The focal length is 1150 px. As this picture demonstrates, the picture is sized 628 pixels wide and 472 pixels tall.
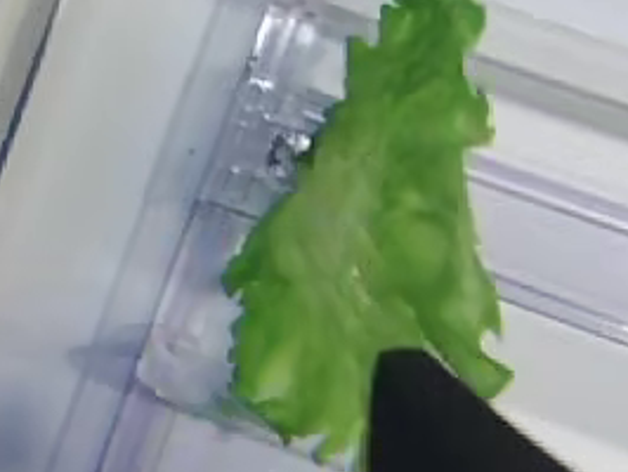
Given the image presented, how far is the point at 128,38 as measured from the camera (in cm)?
31.4

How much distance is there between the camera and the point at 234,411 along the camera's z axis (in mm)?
319

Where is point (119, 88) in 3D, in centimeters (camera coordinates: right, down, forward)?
(-5.4, -4.1, 31.4)

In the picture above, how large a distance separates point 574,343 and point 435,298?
0.363 feet

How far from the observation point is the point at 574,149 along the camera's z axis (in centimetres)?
32.0

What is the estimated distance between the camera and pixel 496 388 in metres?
0.222

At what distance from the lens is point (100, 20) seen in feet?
1.028

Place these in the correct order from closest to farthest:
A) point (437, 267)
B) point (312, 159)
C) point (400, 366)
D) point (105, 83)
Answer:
point (400, 366) < point (437, 267) < point (312, 159) < point (105, 83)

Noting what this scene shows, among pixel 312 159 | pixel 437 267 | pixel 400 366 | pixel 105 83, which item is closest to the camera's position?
pixel 400 366

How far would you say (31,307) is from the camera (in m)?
0.316

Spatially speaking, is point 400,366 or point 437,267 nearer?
point 400,366

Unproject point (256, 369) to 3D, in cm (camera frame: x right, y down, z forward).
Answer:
(-1.4, 3.2, 28.0)

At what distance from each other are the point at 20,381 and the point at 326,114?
0.375 ft

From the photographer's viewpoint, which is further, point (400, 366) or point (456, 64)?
point (456, 64)

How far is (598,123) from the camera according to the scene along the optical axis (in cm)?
32.0

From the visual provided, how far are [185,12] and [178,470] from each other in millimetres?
126

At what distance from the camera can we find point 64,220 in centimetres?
31.5

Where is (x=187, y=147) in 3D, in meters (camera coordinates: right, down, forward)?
(-0.035, -0.024, 0.316)

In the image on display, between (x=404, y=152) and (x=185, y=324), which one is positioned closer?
(x=404, y=152)

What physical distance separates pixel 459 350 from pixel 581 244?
0.111m

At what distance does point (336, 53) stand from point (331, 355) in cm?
9.1

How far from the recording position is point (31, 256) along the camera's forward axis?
31.5 cm

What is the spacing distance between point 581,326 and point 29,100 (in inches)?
6.37
